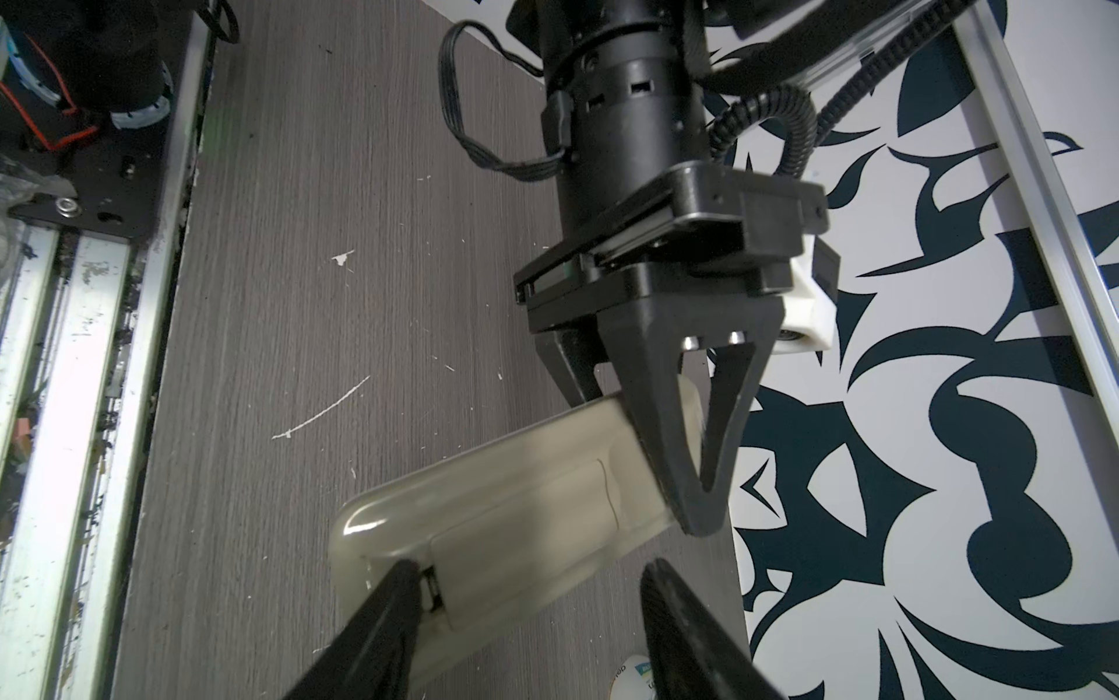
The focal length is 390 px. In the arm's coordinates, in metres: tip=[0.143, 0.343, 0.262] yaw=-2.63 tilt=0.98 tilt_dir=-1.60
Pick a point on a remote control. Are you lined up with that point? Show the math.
Remote control: at (502, 514)
Where the gripper would land, going straight down: (499, 571)
Offset right in the picture ≈ 0.000 m
Offset up in the picture ≈ 0.014 m
Picture right, in the arm's axes = (cos(yaw), sin(yaw)) = (cos(-2.63), sin(-2.63)) = (-0.872, -0.490)
Picture up, in the arm's axes = (-sin(yaw), cos(yaw)) = (0.490, -0.872)
Move = offset right * picture right + offset up * picture up = 0.000 * (-0.872, -0.490) + 0.014 * (0.490, -0.872) = (0.007, -0.012) m
Target = tip + move = (0.143, 0.343) + (0.007, -0.012) = (0.150, 0.331) m
Distance to move = sqrt(0.007^2 + (-0.012)^2) = 0.014 m
Lined up (within 0.02 m)? 0.014 < 0.02, so yes
